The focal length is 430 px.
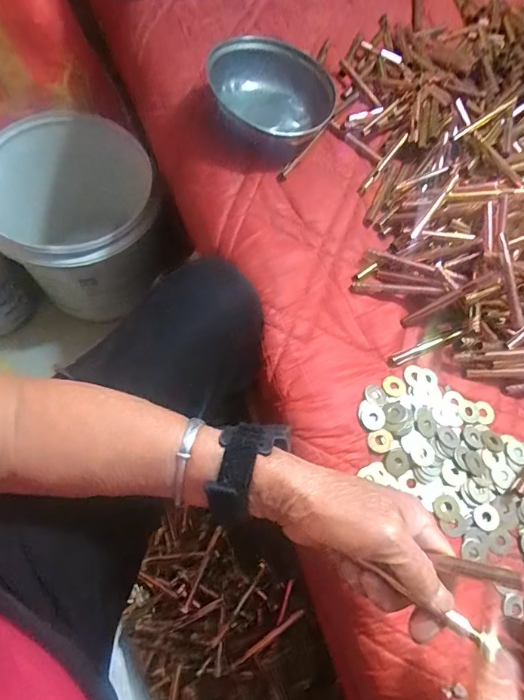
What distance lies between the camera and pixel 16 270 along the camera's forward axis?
2.249 feet

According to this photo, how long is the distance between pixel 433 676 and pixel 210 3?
74.7 cm

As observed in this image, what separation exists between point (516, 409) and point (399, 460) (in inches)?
5.48

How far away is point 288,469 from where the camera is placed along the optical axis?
0.891ft

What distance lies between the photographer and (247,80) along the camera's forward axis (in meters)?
0.489

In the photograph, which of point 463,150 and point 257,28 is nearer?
point 463,150

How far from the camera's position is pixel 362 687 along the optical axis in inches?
12.93

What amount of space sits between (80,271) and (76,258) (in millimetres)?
57

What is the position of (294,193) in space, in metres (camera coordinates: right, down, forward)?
(0.035, -0.167, 0.462)

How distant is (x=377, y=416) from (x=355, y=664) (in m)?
0.195

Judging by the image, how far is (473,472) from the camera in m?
0.376

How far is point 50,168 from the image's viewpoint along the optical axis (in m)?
0.768

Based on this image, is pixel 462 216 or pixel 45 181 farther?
pixel 45 181

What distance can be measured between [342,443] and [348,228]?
0.230 m

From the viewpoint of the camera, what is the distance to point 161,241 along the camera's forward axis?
2.188 feet

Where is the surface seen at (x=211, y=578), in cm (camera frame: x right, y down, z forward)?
(-6.6, 29.4, 55.4)

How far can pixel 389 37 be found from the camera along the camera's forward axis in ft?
1.865

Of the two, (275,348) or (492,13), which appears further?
(492,13)

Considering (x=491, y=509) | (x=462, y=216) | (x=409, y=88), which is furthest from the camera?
(x=409, y=88)

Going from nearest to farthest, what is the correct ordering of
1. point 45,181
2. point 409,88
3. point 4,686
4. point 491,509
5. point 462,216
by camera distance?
point 4,686 < point 491,509 < point 462,216 < point 409,88 < point 45,181

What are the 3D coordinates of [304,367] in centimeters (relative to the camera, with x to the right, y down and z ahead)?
(3.9, 1.6, 39.2)

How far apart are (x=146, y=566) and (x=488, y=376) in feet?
1.664

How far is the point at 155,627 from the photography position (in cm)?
55.6
